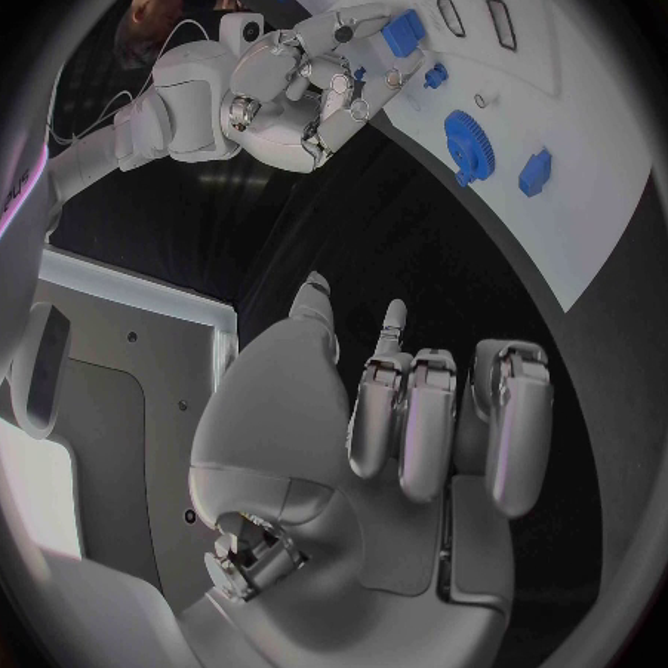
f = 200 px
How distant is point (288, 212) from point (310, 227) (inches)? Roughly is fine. 15 inches
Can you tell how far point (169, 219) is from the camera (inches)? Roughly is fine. 39 inches
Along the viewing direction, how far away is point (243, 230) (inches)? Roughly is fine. 48 inches
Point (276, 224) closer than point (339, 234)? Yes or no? no
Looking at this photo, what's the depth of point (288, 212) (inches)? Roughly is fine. 44 inches
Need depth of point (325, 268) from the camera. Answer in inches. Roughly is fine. 30 inches
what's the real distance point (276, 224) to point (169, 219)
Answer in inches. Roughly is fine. 29 inches
